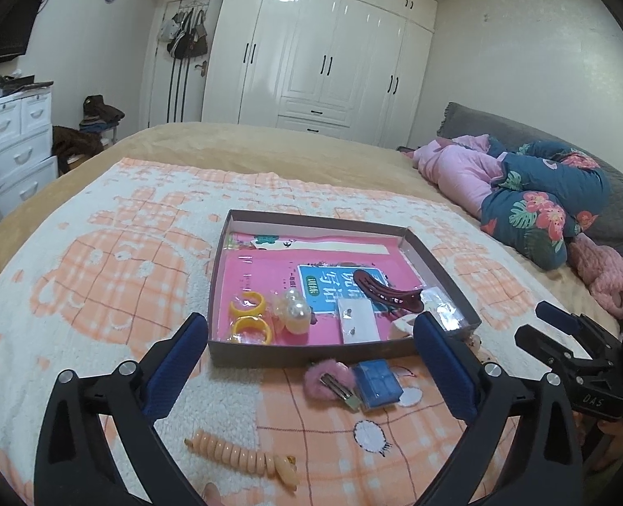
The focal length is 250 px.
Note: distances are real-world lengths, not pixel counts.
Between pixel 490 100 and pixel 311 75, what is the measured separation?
172.9cm

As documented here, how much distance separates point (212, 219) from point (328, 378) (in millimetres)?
307

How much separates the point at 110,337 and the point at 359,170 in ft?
2.947

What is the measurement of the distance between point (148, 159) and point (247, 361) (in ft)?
2.205

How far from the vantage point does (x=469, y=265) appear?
433 millimetres

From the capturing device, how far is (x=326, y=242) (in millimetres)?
390

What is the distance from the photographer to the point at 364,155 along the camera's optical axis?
1241 mm

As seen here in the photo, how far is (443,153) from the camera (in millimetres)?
892

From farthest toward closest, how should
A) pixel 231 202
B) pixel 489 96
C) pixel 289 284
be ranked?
pixel 489 96 → pixel 231 202 → pixel 289 284

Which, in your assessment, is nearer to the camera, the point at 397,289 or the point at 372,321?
the point at 372,321

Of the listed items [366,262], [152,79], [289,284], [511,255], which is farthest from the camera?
[152,79]

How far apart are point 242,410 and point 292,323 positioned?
0.090m

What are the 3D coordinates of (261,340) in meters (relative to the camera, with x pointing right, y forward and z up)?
(-0.045, 0.214, -0.079)

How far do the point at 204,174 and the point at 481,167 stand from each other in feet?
3.109

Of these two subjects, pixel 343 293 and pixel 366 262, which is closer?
pixel 343 293

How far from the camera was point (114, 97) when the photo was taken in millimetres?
1600

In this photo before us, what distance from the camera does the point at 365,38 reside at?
190.6 cm

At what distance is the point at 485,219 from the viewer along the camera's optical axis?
665 millimetres

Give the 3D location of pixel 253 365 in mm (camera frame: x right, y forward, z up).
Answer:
(-49, 195, -95)

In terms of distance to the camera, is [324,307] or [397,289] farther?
[397,289]

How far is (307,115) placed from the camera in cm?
234.5

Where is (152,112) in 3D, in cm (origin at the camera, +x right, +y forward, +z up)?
(-195.4, 231.7, 171.2)

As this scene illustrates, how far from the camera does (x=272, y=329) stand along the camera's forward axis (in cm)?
22.9
